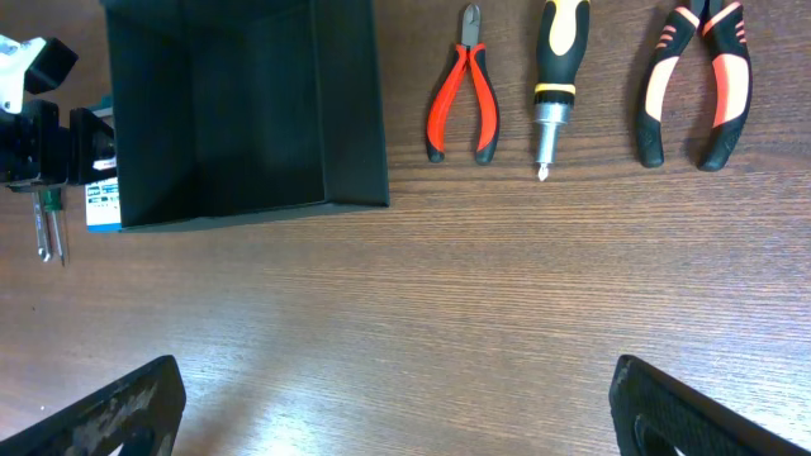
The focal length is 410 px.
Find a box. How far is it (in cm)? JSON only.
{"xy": [251, 143], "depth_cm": 37.2}
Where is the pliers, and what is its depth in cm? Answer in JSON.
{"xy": [730, 95], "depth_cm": 22.5}
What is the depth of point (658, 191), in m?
0.252
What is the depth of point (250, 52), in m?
0.372
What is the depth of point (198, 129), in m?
0.395
